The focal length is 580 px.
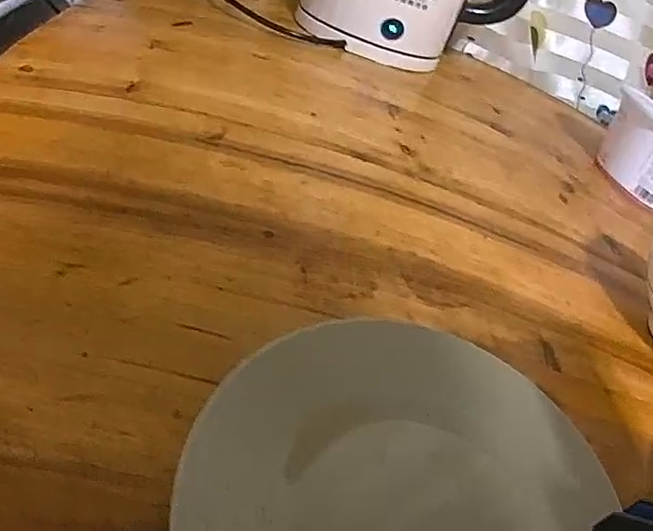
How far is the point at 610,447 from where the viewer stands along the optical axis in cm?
23.9

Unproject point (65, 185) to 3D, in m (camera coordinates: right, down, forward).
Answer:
(-0.116, -0.041, 0.243)

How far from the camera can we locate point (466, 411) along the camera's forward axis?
6.86 inches

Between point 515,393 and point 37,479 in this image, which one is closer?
point 37,479

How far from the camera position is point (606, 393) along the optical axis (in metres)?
0.267

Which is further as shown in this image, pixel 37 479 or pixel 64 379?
pixel 64 379

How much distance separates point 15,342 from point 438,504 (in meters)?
0.147

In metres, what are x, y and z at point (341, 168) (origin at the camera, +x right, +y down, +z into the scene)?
(0.010, -0.056, 0.327)

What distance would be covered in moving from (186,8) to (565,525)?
1.606ft

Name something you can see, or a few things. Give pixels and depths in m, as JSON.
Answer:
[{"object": "pale green plate", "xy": [384, 496], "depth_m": 0.148}]

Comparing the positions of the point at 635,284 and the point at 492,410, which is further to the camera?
the point at 635,284

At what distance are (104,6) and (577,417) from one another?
0.469 metres

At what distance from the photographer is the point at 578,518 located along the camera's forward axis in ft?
0.530

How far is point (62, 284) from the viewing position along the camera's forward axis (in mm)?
200

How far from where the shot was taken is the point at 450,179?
367 millimetres

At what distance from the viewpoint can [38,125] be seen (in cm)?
27.4

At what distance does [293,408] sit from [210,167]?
0.171 m

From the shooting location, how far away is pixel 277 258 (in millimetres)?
249
